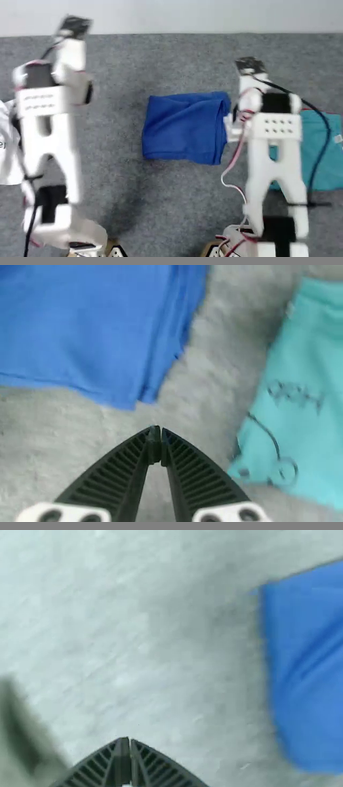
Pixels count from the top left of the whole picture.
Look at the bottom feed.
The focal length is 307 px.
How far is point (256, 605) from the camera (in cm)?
22.9
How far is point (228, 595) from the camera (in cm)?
22.8
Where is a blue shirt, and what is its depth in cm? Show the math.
Location: (318, 685)
Opposite edges: (312, 570), (312, 771)
Size in the image = 771 - 570 = 201 px
Physical size ≈ 15.8 cm
Depth = focal length · physical size / size in the image = 307 · 15.8 / 201 = 24.1 cm
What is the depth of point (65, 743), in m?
0.261
